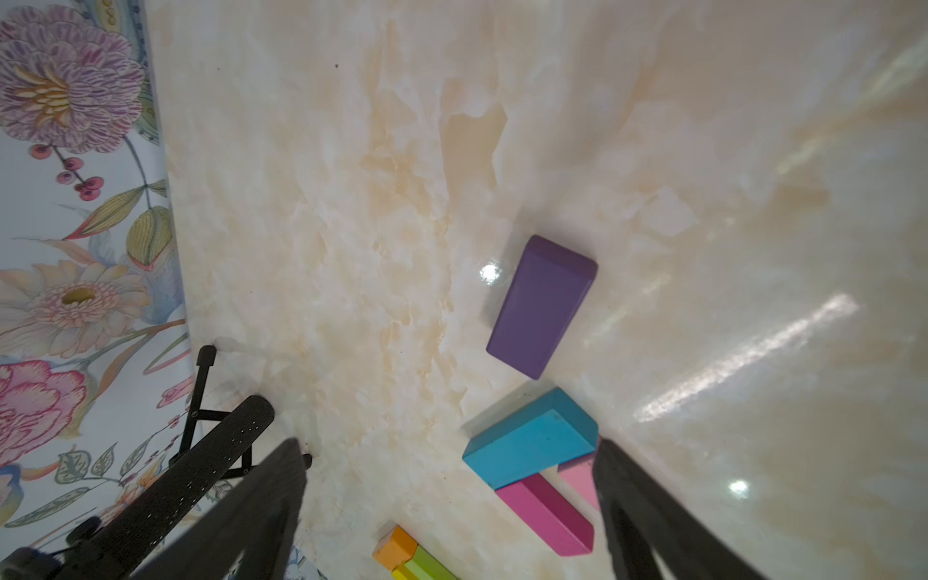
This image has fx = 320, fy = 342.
- In this image, is the matte purple block at x=556, y=274 narrower than 5 centimetres? Answer yes or no.
- Yes.
- Planning a pinch grasp on the pink block at x=536, y=502: how wide is it?
- 3 centimetres.
- What is the length of the matte purple block at x=556, y=274 at its widest or tallest, whichever is longer?
- 6 centimetres.
- Roughly how far is the teal block at x=549, y=433 from the pink block at x=536, y=502 in the actual scene?
- 6 centimetres.
